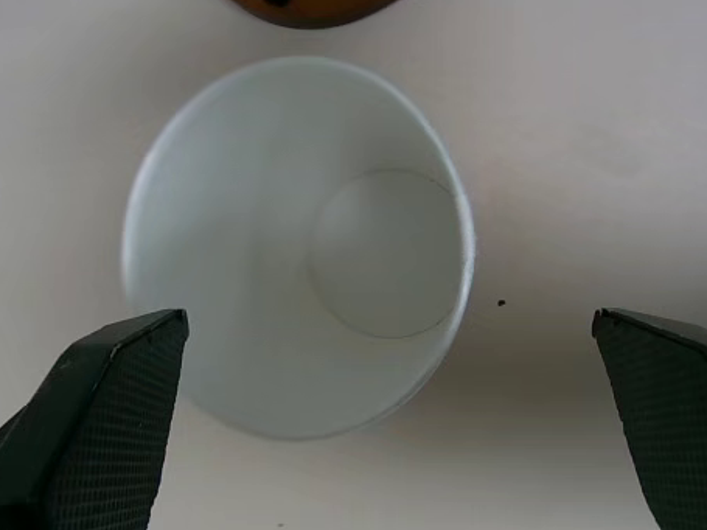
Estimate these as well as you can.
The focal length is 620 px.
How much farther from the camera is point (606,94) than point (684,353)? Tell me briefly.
About 106mm further away.

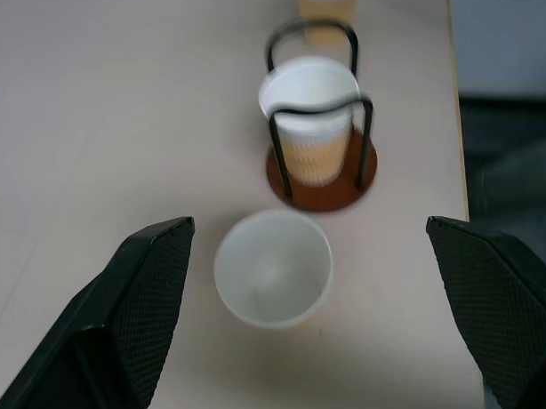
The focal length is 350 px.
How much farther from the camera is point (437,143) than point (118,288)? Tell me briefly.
About 268mm further away.

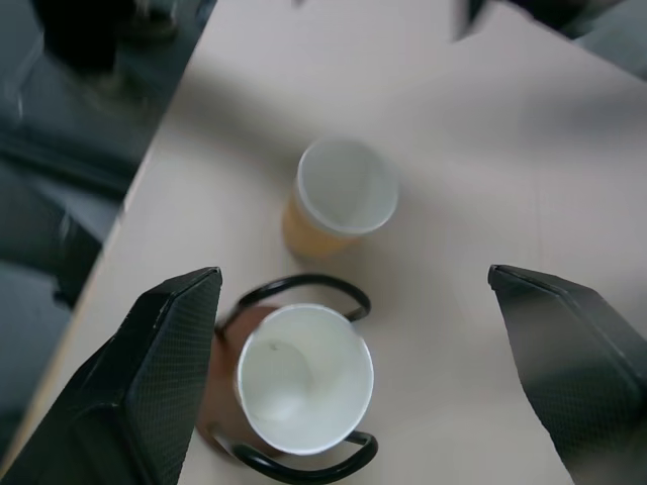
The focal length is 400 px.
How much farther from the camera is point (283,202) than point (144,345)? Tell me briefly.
About 278mm further away.

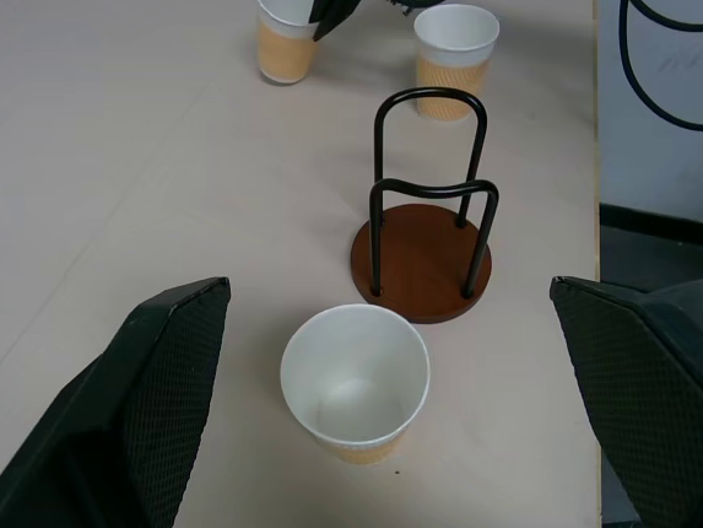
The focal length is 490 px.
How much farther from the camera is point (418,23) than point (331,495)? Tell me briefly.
About 134mm further away.

